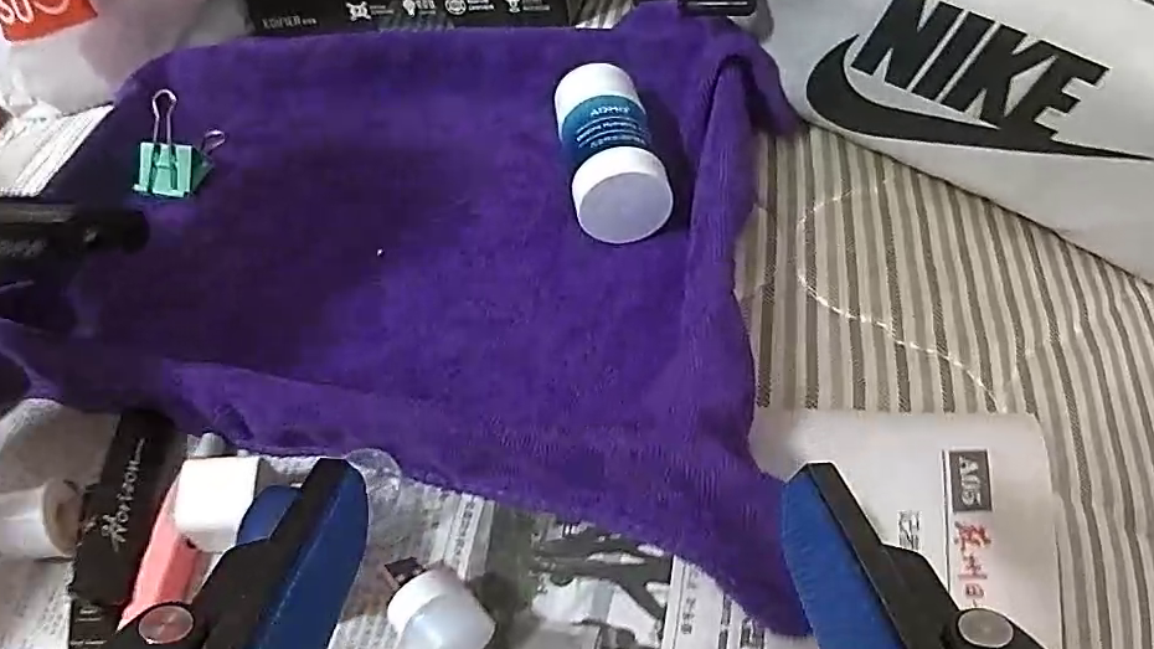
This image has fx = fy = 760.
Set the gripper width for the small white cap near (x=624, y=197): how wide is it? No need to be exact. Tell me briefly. The small white cap near (x=624, y=197): about 4 cm.
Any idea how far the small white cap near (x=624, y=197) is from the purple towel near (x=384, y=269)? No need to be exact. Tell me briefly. It's about 10 cm.
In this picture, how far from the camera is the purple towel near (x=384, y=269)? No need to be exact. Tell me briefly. The purple towel near (x=384, y=269) sits about 30 cm away.
